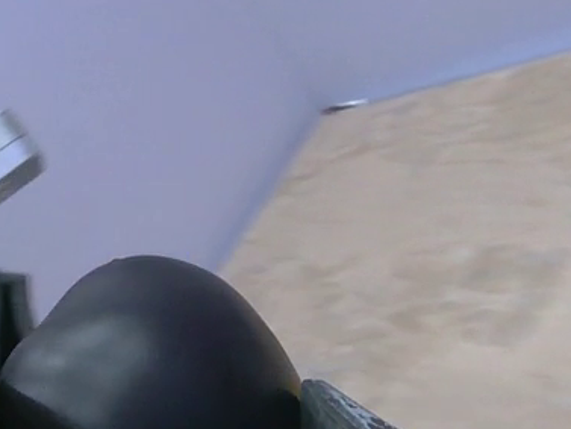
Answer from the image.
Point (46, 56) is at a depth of 26.4 inches.
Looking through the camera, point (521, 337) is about 17.9 inches away.
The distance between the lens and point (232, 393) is 5.2 inches.
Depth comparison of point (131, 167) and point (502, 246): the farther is point (131, 167).
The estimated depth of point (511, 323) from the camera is 18.4 inches.
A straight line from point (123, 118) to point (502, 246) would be 16.1 inches long.
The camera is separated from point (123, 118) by 28.2 inches.
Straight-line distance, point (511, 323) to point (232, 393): 14.6 inches.
